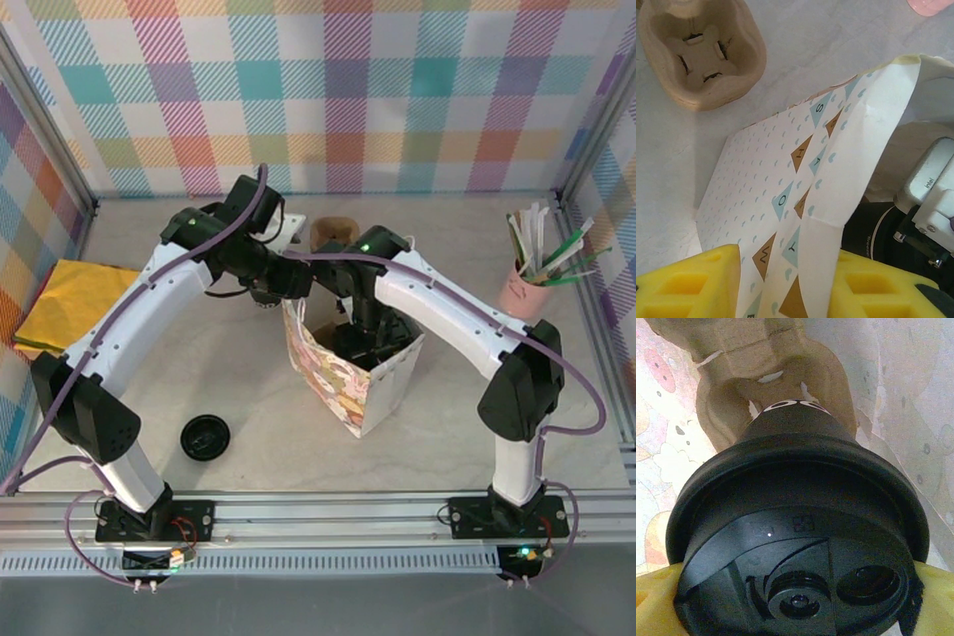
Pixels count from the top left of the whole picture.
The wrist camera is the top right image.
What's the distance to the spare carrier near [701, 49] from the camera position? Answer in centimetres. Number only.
27.6

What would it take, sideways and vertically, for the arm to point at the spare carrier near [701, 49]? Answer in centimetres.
7.7 left / 5.7 up

